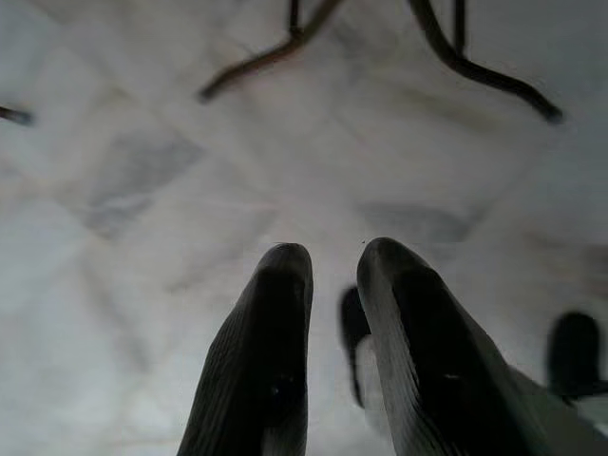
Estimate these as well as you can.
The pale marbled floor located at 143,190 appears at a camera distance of 75.8 cm.
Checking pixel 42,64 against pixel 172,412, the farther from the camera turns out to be pixel 42,64.
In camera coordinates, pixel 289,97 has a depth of 75.9 cm.
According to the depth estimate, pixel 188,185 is 74.8 cm from the camera.
